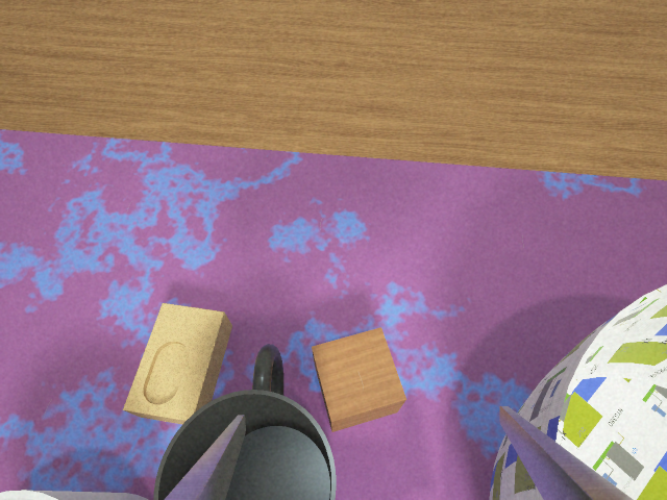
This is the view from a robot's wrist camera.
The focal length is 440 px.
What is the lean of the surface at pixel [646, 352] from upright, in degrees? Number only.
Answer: 10
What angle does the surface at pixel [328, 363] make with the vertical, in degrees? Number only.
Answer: 90
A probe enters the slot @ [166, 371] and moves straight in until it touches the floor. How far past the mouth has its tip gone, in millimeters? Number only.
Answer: 5
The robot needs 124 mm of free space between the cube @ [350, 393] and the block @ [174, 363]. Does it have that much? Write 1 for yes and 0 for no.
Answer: 0
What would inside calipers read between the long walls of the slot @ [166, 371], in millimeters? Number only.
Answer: 23
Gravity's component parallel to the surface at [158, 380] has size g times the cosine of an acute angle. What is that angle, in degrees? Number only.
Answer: 90
